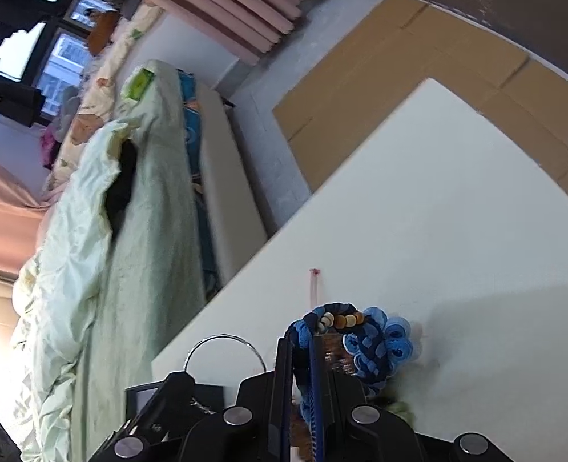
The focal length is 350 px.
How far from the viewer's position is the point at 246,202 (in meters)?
0.975

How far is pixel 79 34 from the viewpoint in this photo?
1.967 m

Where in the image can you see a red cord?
(313, 285)

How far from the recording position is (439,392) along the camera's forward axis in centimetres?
16.2

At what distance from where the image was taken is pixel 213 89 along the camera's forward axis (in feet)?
5.487

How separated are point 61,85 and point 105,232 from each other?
7.480 feet

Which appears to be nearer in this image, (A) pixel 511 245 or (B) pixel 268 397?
(B) pixel 268 397

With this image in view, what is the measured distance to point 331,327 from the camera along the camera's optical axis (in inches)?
5.95

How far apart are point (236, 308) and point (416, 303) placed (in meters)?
0.182

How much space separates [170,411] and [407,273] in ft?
0.540

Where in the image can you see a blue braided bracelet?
(376, 345)

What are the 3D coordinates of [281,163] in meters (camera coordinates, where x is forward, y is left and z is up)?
(1.184, 0.008, 0.230)

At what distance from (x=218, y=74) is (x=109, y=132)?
3.338 ft

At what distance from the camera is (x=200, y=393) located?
279 millimetres

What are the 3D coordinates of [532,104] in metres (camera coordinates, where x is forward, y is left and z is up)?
(0.578, -0.526, 0.286)

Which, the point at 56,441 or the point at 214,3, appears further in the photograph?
the point at 214,3

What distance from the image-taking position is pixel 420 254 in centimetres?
20.1

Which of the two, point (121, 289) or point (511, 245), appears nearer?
point (511, 245)

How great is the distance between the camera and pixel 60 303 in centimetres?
73.3
